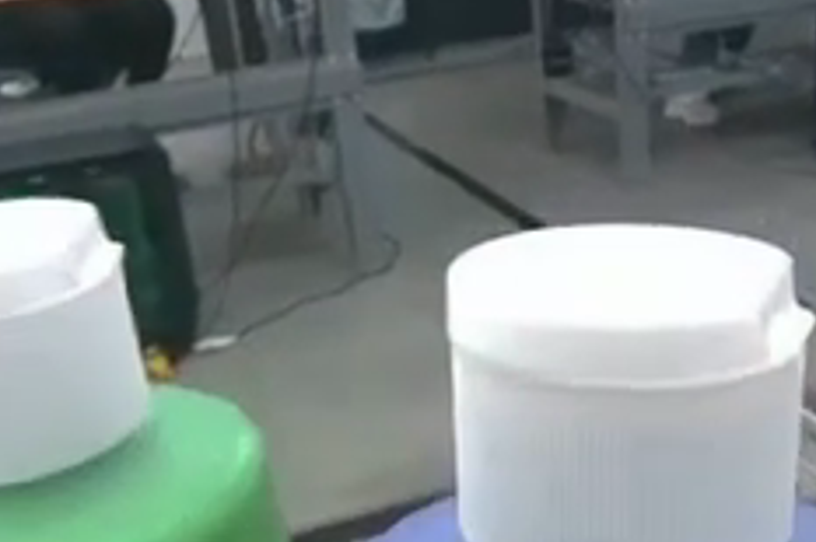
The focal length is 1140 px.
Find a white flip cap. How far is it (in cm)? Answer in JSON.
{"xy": [632, 330], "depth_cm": 7.5}
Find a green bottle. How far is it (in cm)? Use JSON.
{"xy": [54, 526], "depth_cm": 11.2}
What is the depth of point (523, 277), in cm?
8.3
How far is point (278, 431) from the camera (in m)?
2.238
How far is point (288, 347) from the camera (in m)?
2.572
